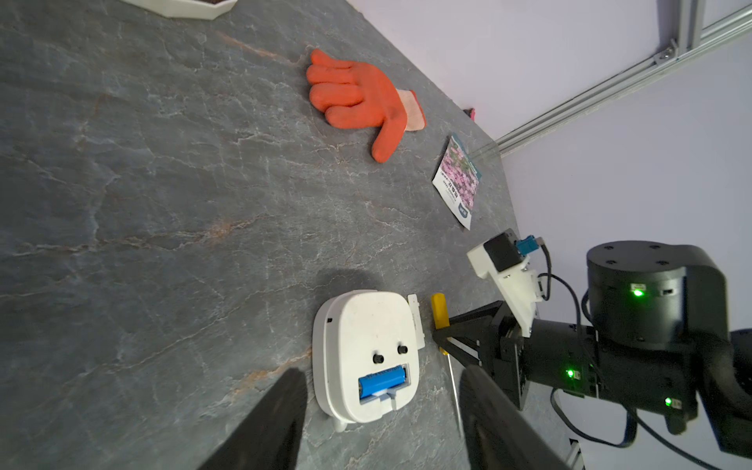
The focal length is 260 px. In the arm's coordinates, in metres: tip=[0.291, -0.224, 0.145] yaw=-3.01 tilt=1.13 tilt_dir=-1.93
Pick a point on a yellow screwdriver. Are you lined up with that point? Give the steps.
Yellow screwdriver: at (437, 299)
Spot straight below the gripper: (244, 375)
Error right in the image ≈ 0.206 m
Error up in the image ≈ 0.076 m
Image right, in the arm's axes = (cos(yaw), sin(yaw)) = (cos(-3.01), sin(-3.01)) = (-0.991, -0.131)
Image up, in the arm's axes = (-sin(yaw), cos(yaw)) = (0.131, -0.991)
Move = error right × image right + error up × image up = 0.206 × (-0.991, -0.131) + 0.076 × (0.131, -0.991) = (-0.194, -0.102) m
New position = tip + move = (0.291, -0.224) + (-0.194, -0.102) = (0.097, -0.326) m
Length of the move = √((-0.194)² + (-0.102)²) = 0.219 m
Lined up (within 0.02 m)? 0.219 ≥ 0.02, so no
